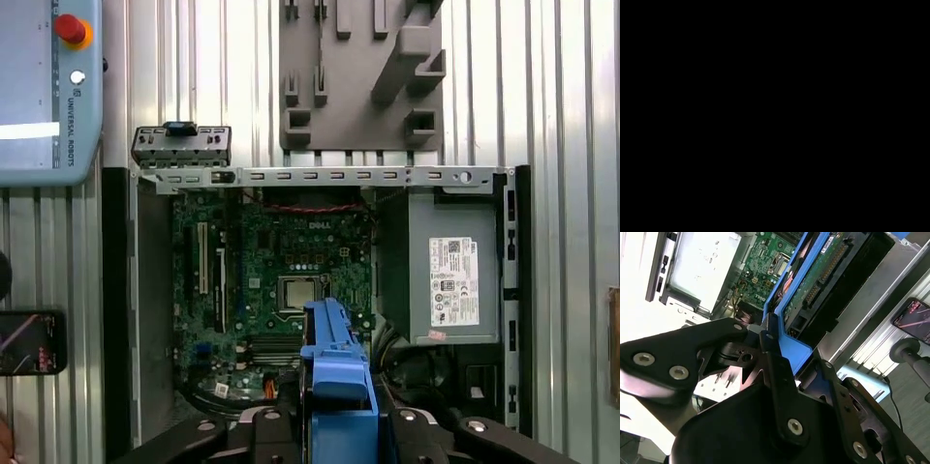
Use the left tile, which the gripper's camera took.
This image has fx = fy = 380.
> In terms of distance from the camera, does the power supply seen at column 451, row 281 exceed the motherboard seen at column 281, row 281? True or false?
false
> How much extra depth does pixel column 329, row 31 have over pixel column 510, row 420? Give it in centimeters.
Pixel column 329, row 31 sits 15.5cm further back.
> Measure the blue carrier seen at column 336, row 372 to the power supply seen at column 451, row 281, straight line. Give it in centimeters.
That's roughly 24.2cm.
